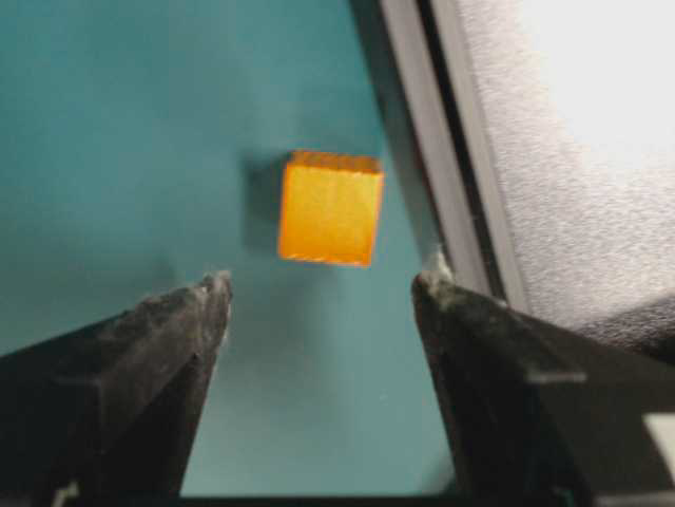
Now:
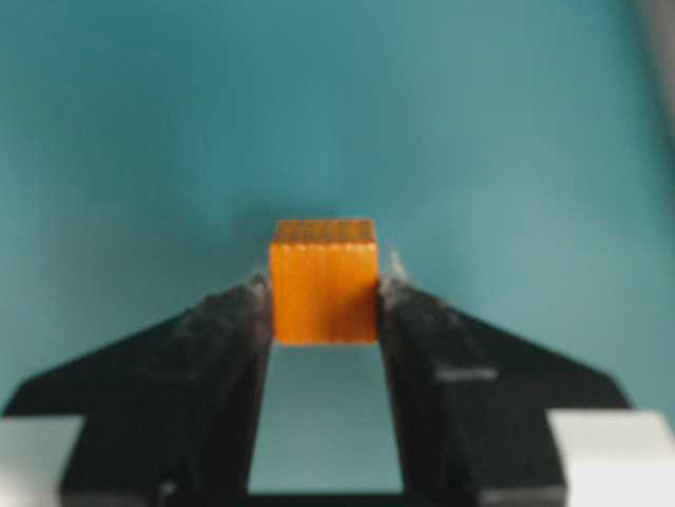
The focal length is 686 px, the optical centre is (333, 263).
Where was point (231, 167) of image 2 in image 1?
out of view
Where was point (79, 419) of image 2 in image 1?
on the gripper
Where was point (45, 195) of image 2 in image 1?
out of view
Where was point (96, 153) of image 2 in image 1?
out of view
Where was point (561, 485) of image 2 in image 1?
on the gripper
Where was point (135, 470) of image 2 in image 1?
on the gripper
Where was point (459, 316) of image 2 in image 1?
on the gripper
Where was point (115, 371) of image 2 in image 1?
on the gripper
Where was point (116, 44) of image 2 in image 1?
out of view
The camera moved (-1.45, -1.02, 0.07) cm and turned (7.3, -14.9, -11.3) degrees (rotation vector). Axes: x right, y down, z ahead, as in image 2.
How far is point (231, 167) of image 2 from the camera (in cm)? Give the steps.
Same point in image 1: out of view, so can't triangulate
Estimated depth ≈ 22.5 cm
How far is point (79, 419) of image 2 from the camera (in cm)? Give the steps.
Same point in image 1: it moves with the camera, so can't triangulate
Estimated depth ≈ 8.0 cm
